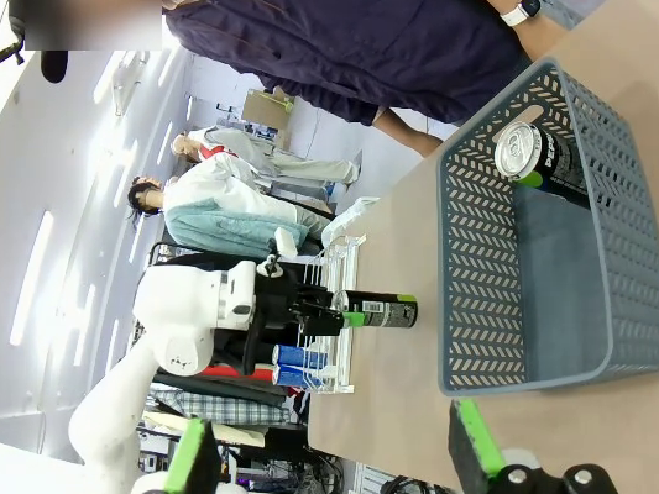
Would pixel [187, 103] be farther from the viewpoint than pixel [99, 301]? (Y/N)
Y
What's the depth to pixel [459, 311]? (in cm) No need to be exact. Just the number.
49
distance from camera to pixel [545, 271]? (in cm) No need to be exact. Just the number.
50
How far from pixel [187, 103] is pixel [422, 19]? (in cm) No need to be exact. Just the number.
521
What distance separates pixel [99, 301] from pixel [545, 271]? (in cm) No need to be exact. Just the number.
426
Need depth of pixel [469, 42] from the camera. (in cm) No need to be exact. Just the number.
67
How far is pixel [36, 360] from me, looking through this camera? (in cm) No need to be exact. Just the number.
290
